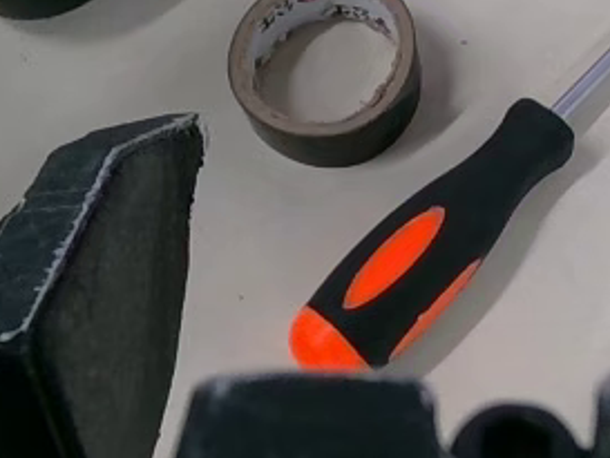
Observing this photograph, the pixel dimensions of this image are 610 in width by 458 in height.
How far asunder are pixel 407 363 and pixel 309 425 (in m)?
0.161

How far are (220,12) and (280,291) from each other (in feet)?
0.277

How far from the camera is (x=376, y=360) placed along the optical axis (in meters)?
0.198

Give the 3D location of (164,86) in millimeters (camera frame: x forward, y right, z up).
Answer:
(246, -38, 39)

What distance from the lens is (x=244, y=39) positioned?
9.21 inches

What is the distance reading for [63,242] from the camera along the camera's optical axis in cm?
6.9

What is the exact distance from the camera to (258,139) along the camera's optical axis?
238 millimetres

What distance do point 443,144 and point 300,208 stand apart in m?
0.040

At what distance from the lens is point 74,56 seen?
254 millimetres

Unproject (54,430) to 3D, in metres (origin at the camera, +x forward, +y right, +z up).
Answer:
(0.066, -0.017, -0.014)

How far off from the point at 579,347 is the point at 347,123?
77mm

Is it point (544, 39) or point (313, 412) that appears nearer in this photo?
point (313, 412)

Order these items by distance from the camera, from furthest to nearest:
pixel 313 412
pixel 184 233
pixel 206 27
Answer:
pixel 206 27, pixel 184 233, pixel 313 412

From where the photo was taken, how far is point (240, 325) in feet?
0.721

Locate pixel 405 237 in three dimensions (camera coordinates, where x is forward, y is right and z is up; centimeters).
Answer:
(19.9, 2.3, -0.2)

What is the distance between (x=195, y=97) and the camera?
244 millimetres

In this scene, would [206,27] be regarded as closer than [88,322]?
No

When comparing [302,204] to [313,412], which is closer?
[313,412]

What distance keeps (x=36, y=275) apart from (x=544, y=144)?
0.164m

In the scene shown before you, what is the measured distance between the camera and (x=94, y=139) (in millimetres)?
85

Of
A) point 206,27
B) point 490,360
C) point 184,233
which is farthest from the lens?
point 206,27

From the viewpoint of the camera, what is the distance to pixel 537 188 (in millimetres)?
221
